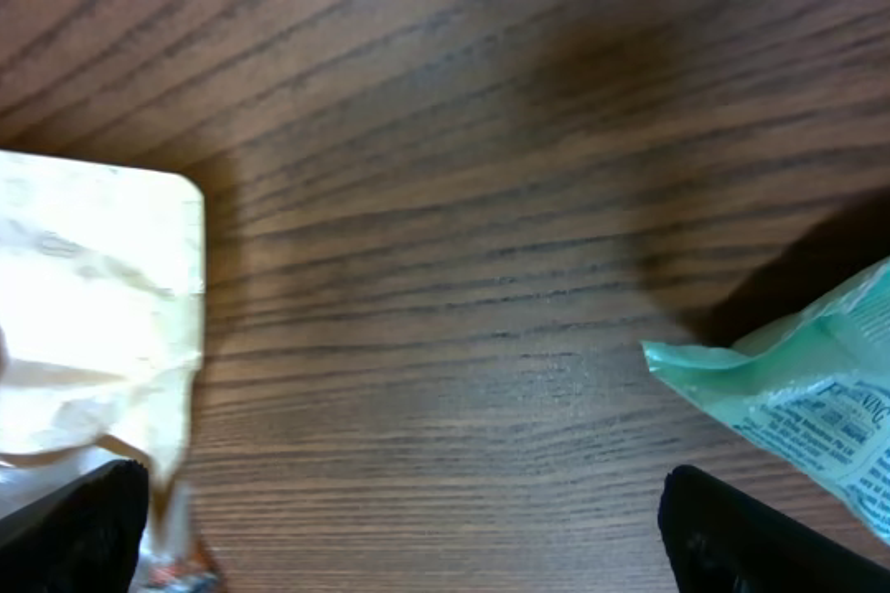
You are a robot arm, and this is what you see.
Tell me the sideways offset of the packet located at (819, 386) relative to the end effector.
Right by 7.3 centimetres.
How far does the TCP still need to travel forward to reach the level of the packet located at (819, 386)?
~0.7 centimetres.
